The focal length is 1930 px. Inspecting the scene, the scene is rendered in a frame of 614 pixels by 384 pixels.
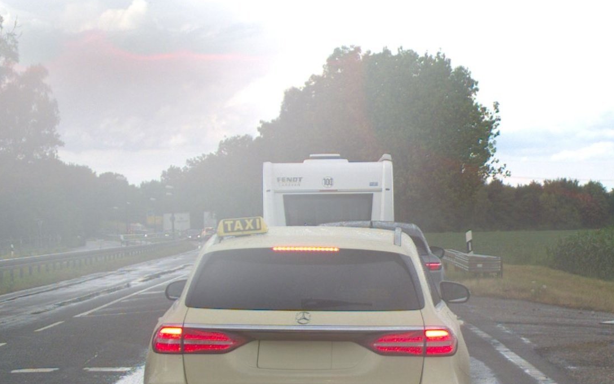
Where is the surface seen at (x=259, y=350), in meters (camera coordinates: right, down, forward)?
(-0.25, 0.82, 10.06)

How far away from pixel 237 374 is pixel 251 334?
0.23m

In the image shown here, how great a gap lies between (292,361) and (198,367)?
49 centimetres

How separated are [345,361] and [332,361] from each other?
2.7 inches

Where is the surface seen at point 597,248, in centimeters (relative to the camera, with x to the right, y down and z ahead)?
(1108, 212, 7373)

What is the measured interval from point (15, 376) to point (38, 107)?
54128 mm

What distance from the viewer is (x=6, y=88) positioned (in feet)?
223

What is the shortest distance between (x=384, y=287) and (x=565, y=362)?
37.7 ft

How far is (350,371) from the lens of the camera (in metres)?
10.0

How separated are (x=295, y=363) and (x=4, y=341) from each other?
16.0 metres

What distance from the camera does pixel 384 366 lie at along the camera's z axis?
10016 millimetres

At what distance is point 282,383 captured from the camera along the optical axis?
9983 mm

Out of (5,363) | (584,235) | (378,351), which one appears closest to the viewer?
(378,351)

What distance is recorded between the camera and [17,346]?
80.3 feet

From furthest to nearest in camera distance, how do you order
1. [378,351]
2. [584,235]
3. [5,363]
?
1. [584,235]
2. [5,363]
3. [378,351]

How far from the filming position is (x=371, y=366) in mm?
10017

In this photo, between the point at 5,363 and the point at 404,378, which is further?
the point at 5,363

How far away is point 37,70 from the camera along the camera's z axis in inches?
2731

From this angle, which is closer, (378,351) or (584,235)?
(378,351)

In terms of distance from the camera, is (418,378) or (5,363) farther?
(5,363)

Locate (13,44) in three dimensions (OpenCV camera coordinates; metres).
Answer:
(-10.94, -5.43, 72.22)

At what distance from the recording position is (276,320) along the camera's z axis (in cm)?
1005

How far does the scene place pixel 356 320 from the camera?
1005 cm
